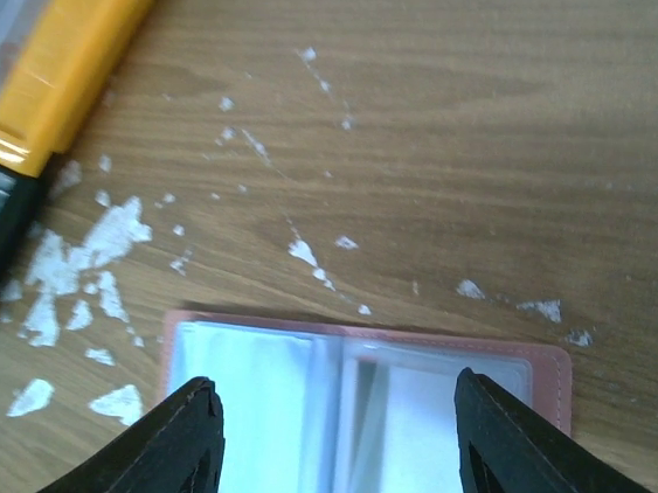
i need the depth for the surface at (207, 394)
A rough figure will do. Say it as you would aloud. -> ninety-one millimetres
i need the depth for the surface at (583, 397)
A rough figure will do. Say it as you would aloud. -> one hundred thirty-four millimetres
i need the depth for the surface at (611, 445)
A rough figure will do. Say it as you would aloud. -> one hundred thirty millimetres
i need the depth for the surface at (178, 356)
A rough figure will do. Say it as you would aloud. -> one hundred eighty-eight millimetres
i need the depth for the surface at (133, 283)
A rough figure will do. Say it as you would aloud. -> two hundred twenty-three millimetres
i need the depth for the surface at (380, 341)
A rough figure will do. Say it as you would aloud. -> one hundred fifty-seven millimetres
